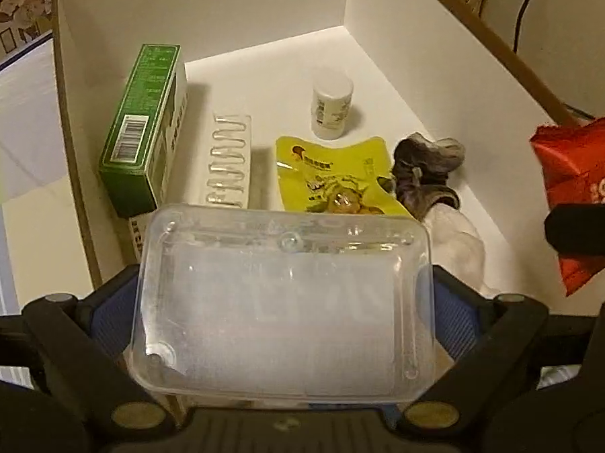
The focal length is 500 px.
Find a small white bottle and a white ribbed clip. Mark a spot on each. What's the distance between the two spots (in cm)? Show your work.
Small white bottle: at (333, 101), depth: about 34.4 cm
White ribbed clip: at (228, 162), depth: about 30.4 cm
Gap across the image: about 7.8 cm
Depth gap = 34.4 - 30.4 = 4.0 cm
Distance = sqrt(gap across the image^2 + depth gap^2) = sqrt(7.8^2 + 4.0^2) = 8.8 cm
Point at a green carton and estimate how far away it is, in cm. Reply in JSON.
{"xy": [144, 128], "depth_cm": 30.1}
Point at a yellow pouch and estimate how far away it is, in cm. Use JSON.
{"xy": [333, 178], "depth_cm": 34.1}
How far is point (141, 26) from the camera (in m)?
0.370
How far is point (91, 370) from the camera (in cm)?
7.0
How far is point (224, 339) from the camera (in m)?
0.119
